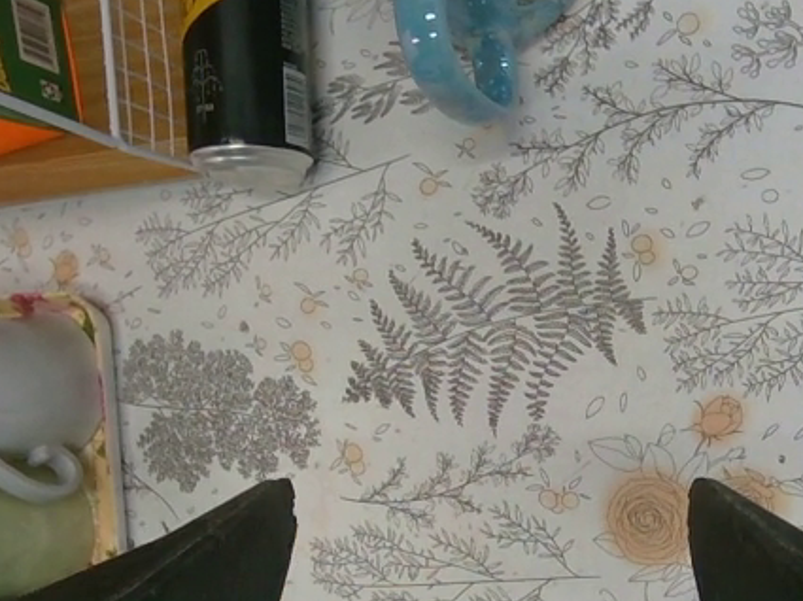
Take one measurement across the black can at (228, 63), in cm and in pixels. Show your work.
Real span ≈ 5.4 cm
Endpoints: (184, 65), (308, 60)
Span in pixels = √((308 − 184)² + (65 − 60)²) = 124 px
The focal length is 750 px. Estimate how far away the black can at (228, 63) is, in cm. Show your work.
Depth = focal length × real span / span in pixels = 750 × 5.4 / 124 = 32.7 cm
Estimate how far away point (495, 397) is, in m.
0.357
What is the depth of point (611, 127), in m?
0.327
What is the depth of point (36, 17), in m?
0.378
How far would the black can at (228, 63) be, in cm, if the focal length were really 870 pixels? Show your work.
Depth = focal length × real span / span in pixels = 870 × 5.4 / 124 = 37.9 cm
